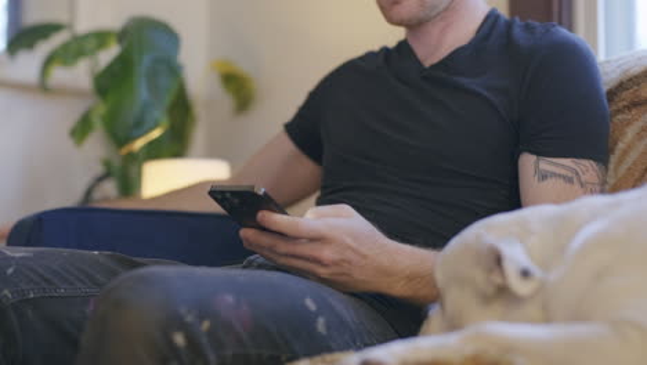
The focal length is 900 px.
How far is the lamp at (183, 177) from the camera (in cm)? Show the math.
Edge pixels: (140, 185), (230, 163)
True size ≈ 27.2 cm
Size in the image = √((230 − 140)² + (185 − 163)²) = 93 px
Distance = focal length × true size / size in the image = 900 × 27.2 / 93 = 263.2 cm
